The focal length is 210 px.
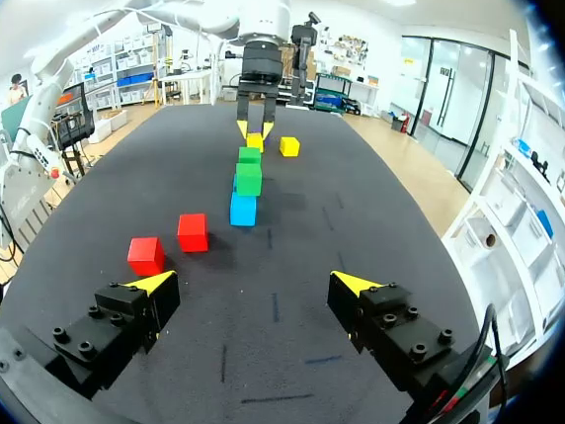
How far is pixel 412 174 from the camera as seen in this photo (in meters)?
2.197

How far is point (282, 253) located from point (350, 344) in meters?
0.126

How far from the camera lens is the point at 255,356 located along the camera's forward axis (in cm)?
14.7

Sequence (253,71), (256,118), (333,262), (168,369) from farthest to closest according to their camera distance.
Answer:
(256,118)
(253,71)
(333,262)
(168,369)

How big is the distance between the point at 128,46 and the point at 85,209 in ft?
15.542

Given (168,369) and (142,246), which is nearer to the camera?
(168,369)

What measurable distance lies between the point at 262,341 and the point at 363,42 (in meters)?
5.035

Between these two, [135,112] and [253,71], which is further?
[135,112]

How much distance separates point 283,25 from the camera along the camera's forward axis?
258 mm

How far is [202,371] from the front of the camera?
0.127 metres

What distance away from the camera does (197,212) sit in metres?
0.263

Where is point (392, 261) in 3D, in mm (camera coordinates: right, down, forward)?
(147, 66, 245)

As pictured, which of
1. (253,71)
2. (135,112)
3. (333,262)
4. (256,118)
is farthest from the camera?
(135,112)

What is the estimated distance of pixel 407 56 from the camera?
3.052 m

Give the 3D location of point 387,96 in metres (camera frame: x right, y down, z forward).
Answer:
(2.555, -2.647, 3.917)

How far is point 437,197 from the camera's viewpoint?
1908 millimetres

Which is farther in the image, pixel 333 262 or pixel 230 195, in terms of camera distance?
pixel 230 195

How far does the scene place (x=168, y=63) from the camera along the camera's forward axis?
173.1 cm

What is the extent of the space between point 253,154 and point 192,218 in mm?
122

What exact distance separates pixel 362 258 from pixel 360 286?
17.3 cm

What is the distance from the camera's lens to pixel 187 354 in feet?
0.443

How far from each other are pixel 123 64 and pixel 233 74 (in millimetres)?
2459

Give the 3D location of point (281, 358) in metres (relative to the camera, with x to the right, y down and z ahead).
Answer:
(0.002, 0.126, 0.148)
